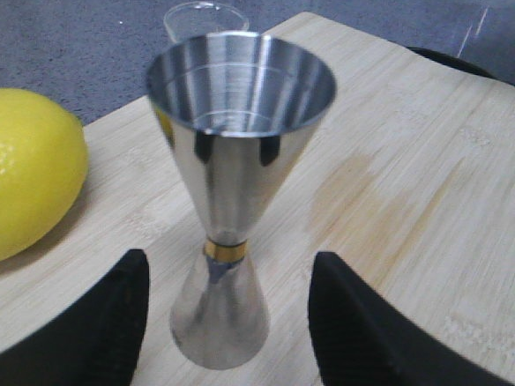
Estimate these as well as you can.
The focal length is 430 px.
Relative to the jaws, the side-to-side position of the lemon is 8.3 cm to the left.
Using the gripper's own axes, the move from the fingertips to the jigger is 0.2 cm to the right, 4.4 cm up and 2.2 cm forward.
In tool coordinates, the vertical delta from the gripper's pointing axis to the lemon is 1.3 cm up.
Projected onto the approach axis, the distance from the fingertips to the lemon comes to 6.5 cm.
